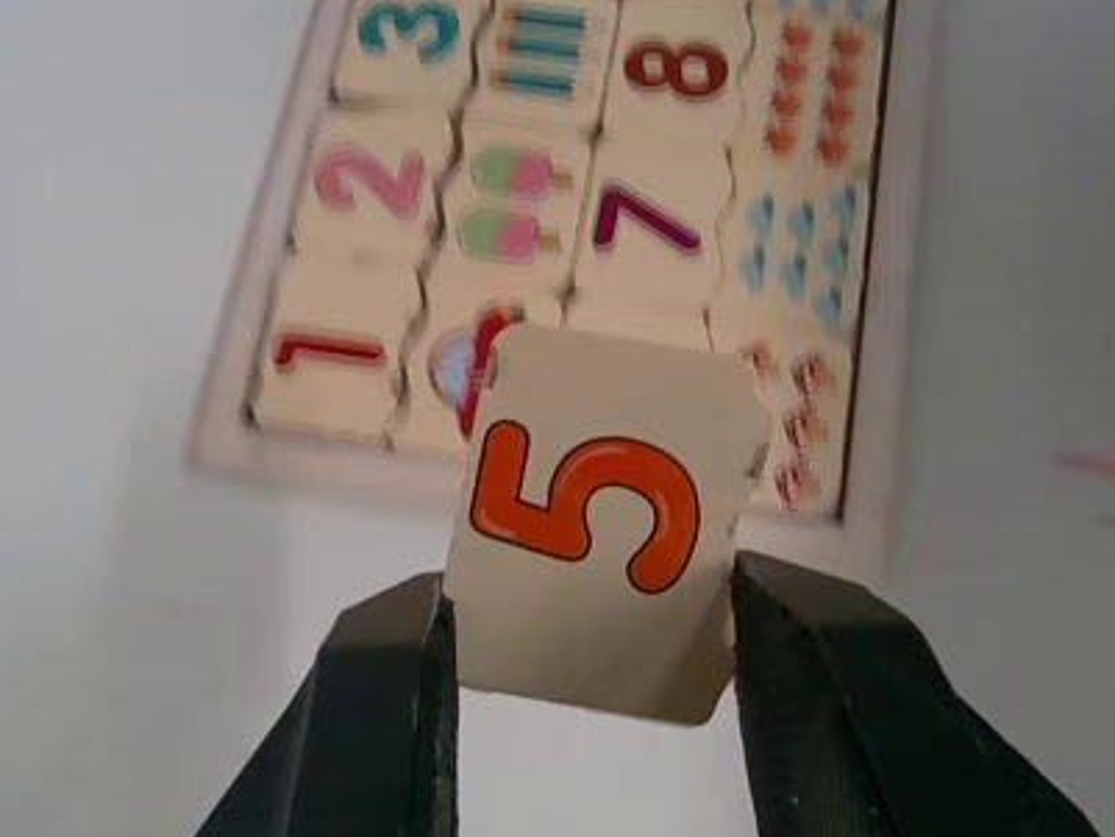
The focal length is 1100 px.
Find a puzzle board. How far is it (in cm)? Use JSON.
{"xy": [607, 95], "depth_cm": 22.1}
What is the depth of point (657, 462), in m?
0.100
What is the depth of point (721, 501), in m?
0.100
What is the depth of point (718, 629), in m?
0.101
